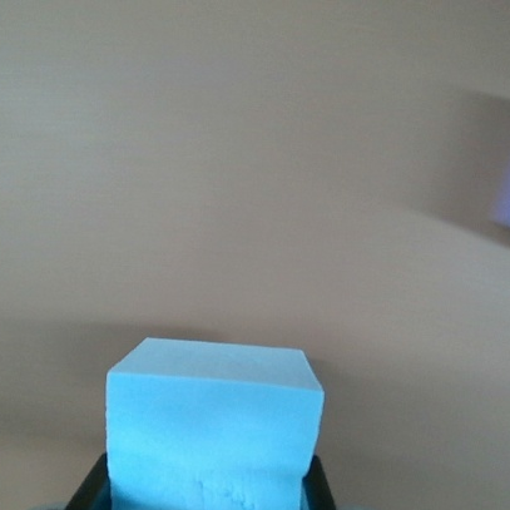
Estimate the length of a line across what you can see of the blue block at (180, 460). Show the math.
True size ≈ 5.6 cm
Opposite edges: (108, 456), (307, 467)
Size in the image = √((307 - 108)² + (467 - 456)²) = 199 px
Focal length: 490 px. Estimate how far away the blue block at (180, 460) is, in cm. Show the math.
Distance = focal length × true size / size in the image = 490 × 5.6 / 199 = 13.8 cm
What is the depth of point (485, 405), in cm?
25.3
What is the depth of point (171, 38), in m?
0.22
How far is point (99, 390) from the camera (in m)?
0.23
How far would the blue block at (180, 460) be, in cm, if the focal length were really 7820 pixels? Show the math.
Distance = focal length × true size / size in the image = 7820 × 5.6 / 199 = 220.1 cm
